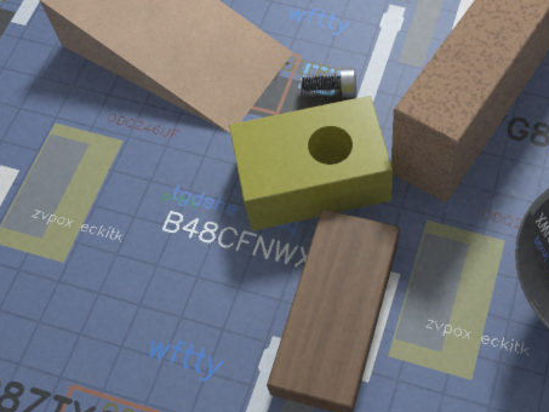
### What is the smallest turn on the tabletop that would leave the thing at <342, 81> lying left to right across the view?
around 0°

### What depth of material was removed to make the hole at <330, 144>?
around 3 centimetres

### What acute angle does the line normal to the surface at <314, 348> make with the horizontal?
around 90°

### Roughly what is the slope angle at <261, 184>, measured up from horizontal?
around 0°

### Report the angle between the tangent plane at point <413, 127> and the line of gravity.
around 1°

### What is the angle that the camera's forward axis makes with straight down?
around 27°

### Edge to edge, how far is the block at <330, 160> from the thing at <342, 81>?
around 2 centimetres

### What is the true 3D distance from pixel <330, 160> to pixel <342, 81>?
around 5 centimetres

